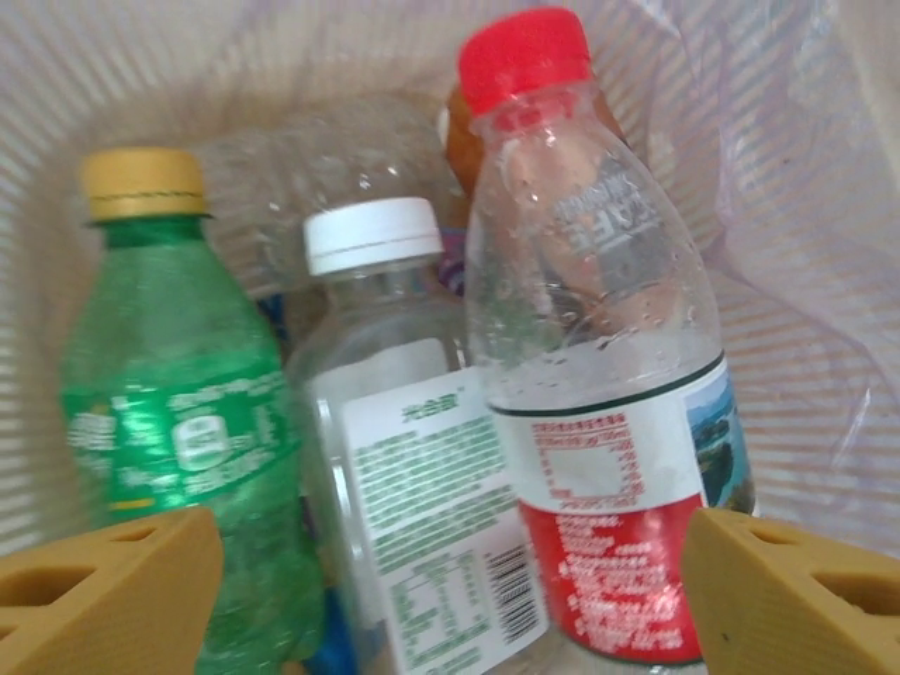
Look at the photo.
[request] From the camera's view, which way should the white bottle cap @ column 370, row 232 not be slid if it is meant to get closer to the yellow cap @ column 127, row 182 sideways: right or left?
[reply] right
[request] If the photo is revealed on screen with an upward wipe, which of the green bottle @ column 176, row 393 or the white bottle cap @ column 370, row 232 shows up first?
[reply] the green bottle
[request] Answer true or false: in the wrist camera view, the gripper is to the right of the green bottle @ column 176, row 393.
[reply] true
[request] Which way should I slide the picture under the crop box to centre the yellow cap @ column 127, row 182, left or right?
[reply] right
[request] Which side of the green bottle @ column 176, row 393 needs a block so the white bottle cap @ column 370, row 232 can't slide sideways into it, left or right, from the camera's view?
[reply] right
